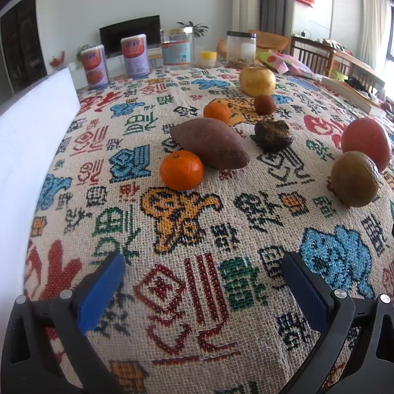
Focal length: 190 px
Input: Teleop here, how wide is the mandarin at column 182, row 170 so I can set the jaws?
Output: 3.3 cm or so.
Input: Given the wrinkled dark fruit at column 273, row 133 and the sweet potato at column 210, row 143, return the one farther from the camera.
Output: The wrinkled dark fruit sits farther back.
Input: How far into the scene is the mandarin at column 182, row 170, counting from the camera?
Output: About 13.4 cm from the camera.
